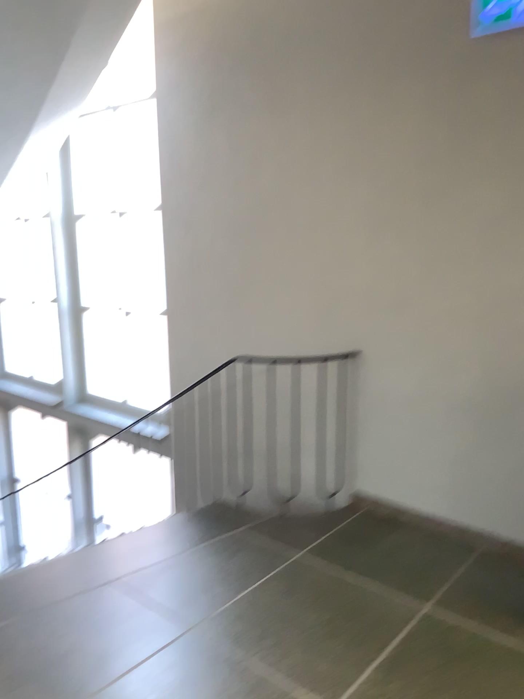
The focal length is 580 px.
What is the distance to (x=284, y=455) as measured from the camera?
3.86 metres

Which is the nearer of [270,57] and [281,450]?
[270,57]

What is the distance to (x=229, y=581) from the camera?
8.70 ft

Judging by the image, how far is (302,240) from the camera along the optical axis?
3492 mm

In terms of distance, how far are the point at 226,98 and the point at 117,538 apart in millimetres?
2731

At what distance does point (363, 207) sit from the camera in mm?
3193

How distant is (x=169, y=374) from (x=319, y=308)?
1.57m

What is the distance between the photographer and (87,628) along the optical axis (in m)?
2.34

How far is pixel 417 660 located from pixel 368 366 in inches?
62.3

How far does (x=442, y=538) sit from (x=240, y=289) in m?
1.95

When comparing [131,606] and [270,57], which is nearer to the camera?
[131,606]

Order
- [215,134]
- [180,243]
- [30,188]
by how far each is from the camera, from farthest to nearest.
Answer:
[30,188] > [180,243] > [215,134]

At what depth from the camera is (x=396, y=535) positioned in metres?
3.05

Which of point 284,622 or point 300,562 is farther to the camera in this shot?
point 300,562

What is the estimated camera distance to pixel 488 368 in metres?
2.86

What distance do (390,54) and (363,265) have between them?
3.51ft

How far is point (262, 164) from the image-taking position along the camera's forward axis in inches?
142

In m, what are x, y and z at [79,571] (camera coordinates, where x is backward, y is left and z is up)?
(-2.75, 0.87, -1.05)

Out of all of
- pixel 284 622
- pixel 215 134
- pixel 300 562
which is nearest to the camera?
pixel 284 622

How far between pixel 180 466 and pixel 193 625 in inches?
84.7

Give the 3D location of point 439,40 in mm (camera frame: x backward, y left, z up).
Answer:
(-2785, -843, 1466)

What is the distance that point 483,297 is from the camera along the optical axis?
2.83m

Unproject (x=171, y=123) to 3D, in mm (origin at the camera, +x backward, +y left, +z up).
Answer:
(-4098, 642, 1580)
